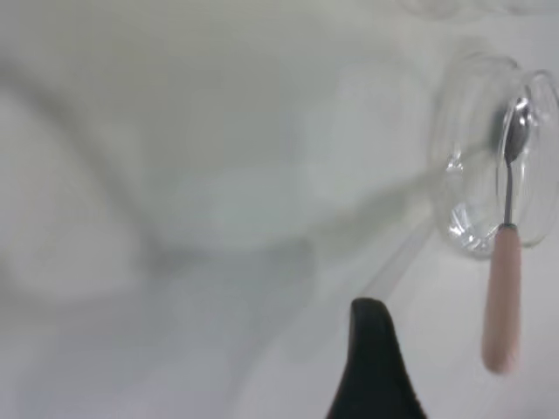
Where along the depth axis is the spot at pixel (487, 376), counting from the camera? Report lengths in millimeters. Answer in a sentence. Relative to the camera, the spot at pixel (487, 376) sits at a depth of 283 millimeters.
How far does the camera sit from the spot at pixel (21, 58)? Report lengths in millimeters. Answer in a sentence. From where the picture was taken, the spot at pixel (21, 58) is about 106 millimeters away.
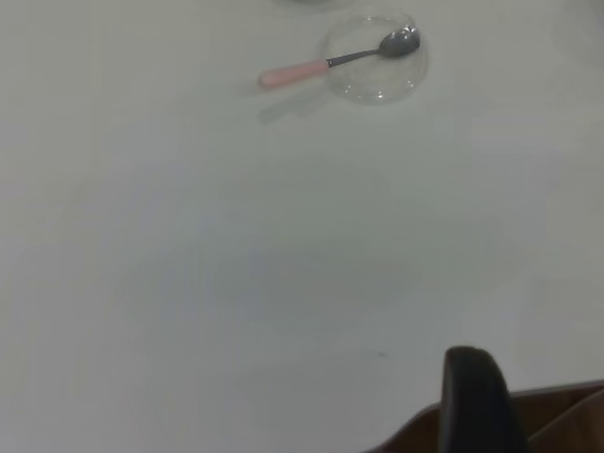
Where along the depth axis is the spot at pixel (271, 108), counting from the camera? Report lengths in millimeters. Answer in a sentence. Relative to the camera, the spot at pixel (271, 108) sits at a depth of 564 millimeters.
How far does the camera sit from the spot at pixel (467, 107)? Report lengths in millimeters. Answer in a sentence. From where the picture was taken, the spot at pixel (467, 107) is about 553 millimeters away.
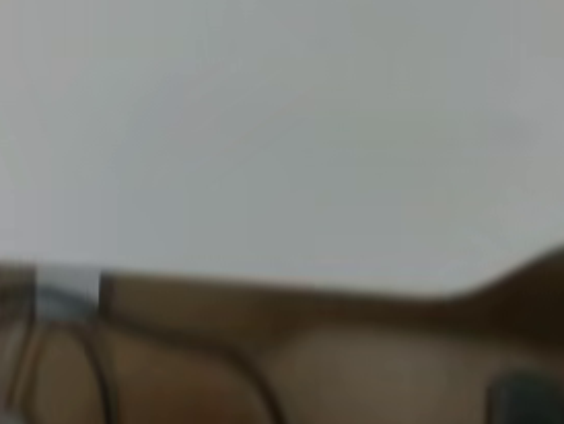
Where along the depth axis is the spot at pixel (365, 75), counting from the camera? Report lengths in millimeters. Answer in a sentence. Relative to the camera, the spot at pixel (365, 75) sits at a depth of 447 millimeters.
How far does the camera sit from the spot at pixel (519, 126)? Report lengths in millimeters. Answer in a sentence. From where the picture was taken, the spot at pixel (519, 126) is about 444 millimeters away.
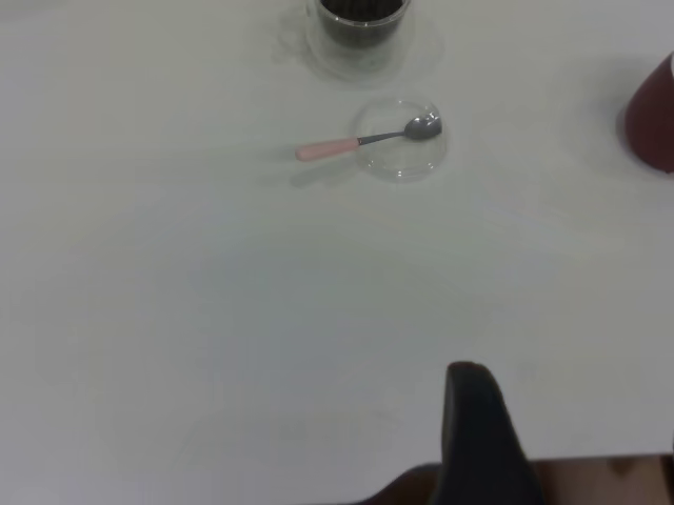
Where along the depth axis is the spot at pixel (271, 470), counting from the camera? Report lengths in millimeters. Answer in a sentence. Relative to the camera, the spot at pixel (271, 470) sits at a depth of 464 millimeters.
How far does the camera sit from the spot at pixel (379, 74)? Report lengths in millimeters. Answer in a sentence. From where the picture was taken, the spot at pixel (379, 74) is about 616 millimeters away.
